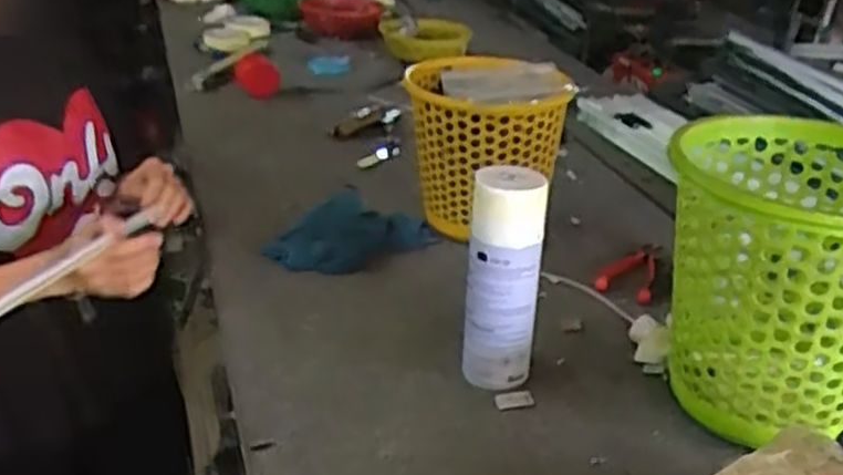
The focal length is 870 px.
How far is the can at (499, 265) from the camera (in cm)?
78.2
